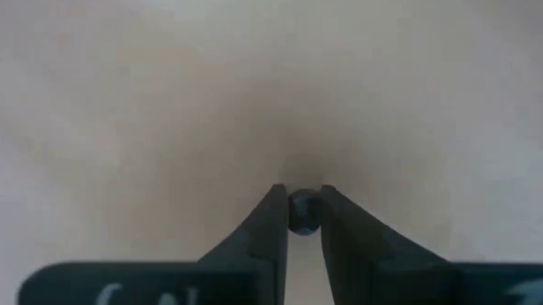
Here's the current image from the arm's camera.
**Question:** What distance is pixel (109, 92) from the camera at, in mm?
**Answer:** It's 105 millimeters away.

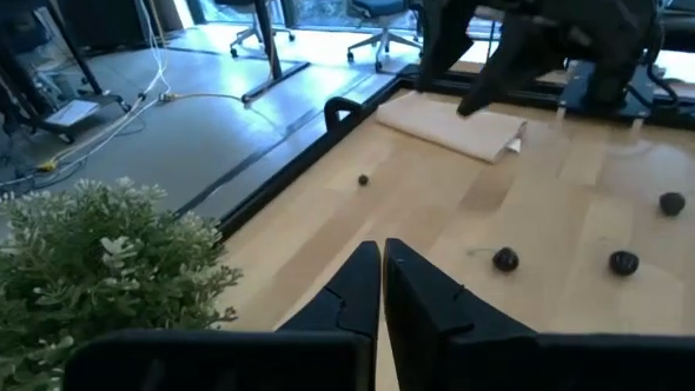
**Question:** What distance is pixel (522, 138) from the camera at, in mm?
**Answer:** It's 626 millimeters away.

